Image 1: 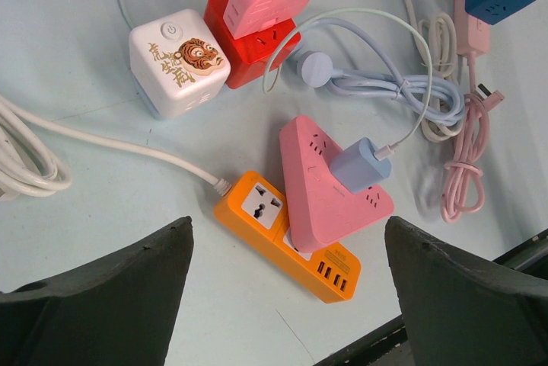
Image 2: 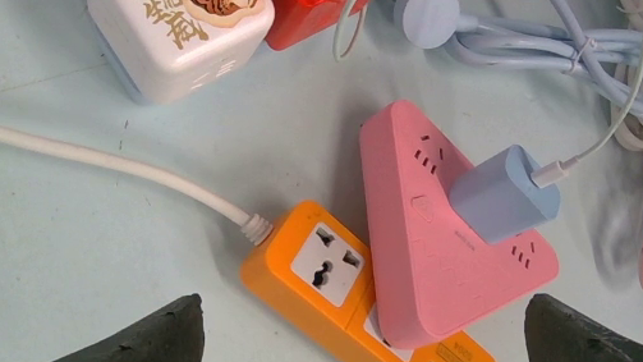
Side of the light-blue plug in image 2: right.
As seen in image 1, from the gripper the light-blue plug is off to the right.
